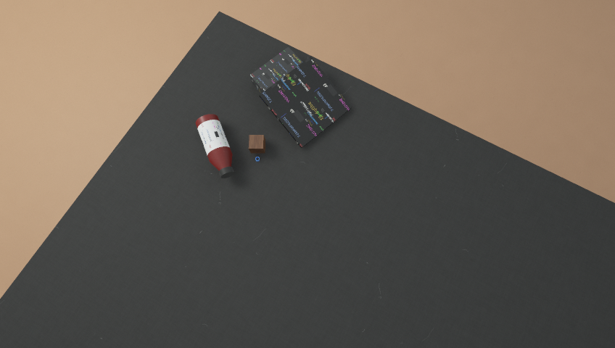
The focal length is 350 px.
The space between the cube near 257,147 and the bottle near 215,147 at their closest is 0.038 meters.
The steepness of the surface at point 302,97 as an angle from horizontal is 15 deg.
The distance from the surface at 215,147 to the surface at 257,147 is 0.087 meters.
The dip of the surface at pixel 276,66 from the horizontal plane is 0 deg.
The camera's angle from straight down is 16 deg.
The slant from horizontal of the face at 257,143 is 0 deg.
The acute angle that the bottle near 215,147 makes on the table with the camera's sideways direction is 67 deg.
